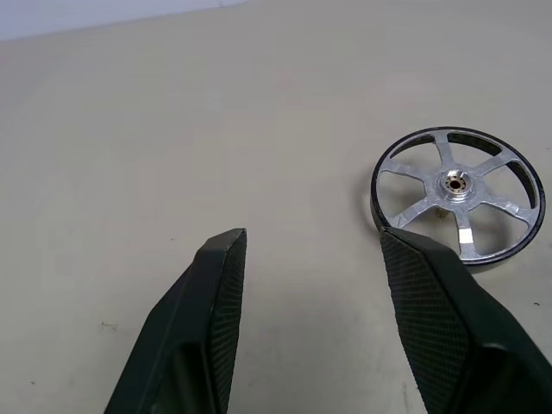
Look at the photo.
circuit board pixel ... Not in this picture.
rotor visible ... Yes.
